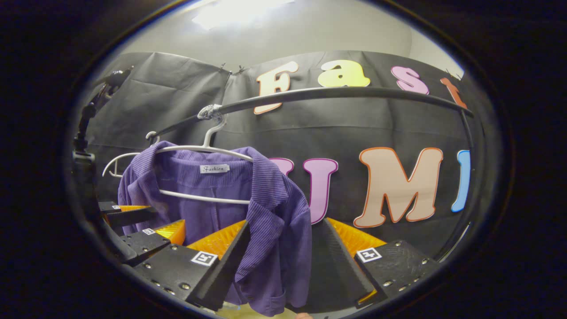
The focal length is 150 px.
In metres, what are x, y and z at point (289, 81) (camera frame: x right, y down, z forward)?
(0.027, -0.477, 0.620)

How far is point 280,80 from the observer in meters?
0.64

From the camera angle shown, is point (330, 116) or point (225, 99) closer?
point (330, 116)

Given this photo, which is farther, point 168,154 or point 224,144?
point 224,144

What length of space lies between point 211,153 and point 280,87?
57.1cm

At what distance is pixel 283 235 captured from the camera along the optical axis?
0.23 m

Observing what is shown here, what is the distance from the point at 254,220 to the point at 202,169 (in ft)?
0.44

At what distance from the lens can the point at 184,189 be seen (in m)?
0.21

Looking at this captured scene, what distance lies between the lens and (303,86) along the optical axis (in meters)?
0.58

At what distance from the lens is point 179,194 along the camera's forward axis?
196 millimetres

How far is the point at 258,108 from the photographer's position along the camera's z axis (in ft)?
2.21

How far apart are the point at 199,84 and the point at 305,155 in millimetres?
856

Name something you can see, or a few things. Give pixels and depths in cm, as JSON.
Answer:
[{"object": "rail", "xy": [336, 93], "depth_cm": 15.6}, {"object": "shirt", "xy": [275, 222], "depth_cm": 21.0}]

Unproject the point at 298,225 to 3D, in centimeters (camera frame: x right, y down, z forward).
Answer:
(2.6, 13.1, 23.8)

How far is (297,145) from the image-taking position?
0.54 metres

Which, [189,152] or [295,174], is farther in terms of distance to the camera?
[295,174]

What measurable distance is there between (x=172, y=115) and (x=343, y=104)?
2.690 ft

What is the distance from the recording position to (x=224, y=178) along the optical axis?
23.4 centimetres
